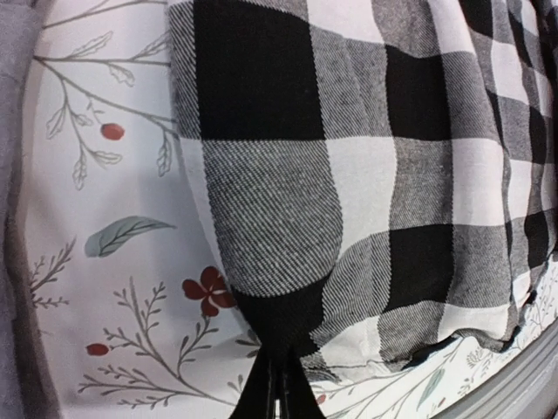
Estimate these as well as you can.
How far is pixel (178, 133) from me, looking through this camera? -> 9.0 centimeters
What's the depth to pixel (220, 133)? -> 8.4 centimeters
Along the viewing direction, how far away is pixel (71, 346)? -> 8.3 centimeters
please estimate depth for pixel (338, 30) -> 9.9 centimeters
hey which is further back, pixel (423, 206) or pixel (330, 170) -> pixel (423, 206)
